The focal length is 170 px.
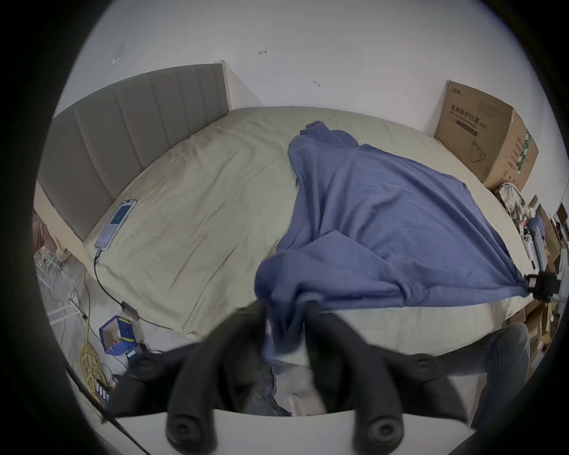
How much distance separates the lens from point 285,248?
0.720 ft

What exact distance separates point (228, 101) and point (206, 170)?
0.907m

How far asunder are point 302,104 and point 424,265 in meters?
1.133

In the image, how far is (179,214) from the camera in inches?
10.78

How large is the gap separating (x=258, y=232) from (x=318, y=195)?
120 mm

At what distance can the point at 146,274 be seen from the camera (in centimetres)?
19.4

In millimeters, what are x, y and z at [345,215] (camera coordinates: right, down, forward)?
(97, -20, 256)

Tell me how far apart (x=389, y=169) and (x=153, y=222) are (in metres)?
0.560

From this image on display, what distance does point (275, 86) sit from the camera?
2.739 ft

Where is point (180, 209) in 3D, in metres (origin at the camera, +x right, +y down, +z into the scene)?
(-0.200, -0.035, 0.283)

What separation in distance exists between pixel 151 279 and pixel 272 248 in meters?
0.189

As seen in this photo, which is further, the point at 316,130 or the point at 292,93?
the point at 292,93

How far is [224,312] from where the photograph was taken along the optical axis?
6.61 inches

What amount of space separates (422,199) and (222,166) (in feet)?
1.584

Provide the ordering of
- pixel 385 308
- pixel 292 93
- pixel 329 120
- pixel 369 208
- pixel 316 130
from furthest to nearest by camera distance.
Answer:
pixel 292 93 → pixel 329 120 → pixel 316 130 → pixel 369 208 → pixel 385 308

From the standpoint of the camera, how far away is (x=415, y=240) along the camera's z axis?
223 mm

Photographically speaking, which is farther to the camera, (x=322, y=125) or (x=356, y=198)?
(x=322, y=125)

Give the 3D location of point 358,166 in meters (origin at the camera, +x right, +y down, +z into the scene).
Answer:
(0.179, -0.151, 0.369)

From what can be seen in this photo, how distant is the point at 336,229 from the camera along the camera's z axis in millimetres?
239

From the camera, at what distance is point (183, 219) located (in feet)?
0.869

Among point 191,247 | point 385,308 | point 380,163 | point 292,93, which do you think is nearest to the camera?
point 385,308

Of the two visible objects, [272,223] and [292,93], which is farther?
[292,93]

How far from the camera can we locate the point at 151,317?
155 millimetres
